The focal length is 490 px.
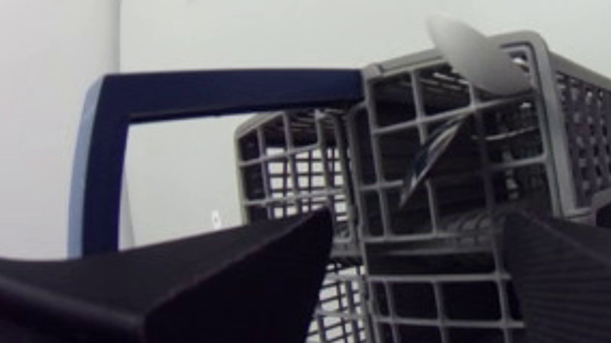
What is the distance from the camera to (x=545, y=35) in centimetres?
22.0

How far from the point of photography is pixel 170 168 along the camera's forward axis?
56.6 cm

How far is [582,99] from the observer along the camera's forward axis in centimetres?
13.4

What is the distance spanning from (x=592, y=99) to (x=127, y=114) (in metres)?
0.144

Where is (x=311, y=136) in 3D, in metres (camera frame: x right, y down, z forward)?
(0.003, -0.014, 0.195)

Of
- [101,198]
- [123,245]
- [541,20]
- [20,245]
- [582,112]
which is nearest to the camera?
[101,198]

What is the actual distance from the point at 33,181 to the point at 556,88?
26.85 inches

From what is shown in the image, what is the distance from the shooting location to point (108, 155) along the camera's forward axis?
0.106 metres

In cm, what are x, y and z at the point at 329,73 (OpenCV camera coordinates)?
(0.7, -3.1, 15.1)

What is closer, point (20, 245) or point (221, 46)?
point (221, 46)

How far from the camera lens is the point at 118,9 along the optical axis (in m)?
0.757

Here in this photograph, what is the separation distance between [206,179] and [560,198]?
0.418 meters

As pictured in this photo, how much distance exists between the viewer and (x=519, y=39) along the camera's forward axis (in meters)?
0.115

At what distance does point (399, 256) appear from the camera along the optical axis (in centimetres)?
15.4

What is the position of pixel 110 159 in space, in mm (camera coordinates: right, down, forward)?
(-45, -1, 106)

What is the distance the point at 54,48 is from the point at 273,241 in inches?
28.73

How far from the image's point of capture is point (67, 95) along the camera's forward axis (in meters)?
0.676

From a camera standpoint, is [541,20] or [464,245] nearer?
[464,245]

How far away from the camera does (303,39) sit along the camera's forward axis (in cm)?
36.9

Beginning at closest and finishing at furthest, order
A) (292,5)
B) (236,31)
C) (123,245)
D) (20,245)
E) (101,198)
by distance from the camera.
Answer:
(101,198) → (292,5) → (236,31) → (20,245) → (123,245)

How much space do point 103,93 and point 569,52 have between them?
21.1 centimetres

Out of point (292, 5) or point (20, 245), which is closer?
point (292, 5)

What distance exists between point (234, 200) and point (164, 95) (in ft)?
1.120
